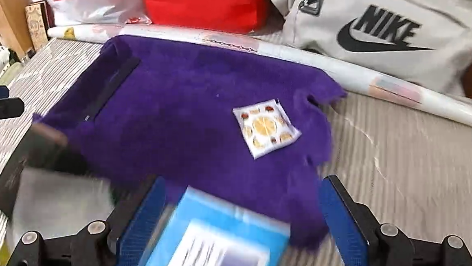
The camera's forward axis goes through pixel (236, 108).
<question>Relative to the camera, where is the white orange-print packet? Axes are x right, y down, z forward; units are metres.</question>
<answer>(0.030, 0.021, 0.287)</answer>
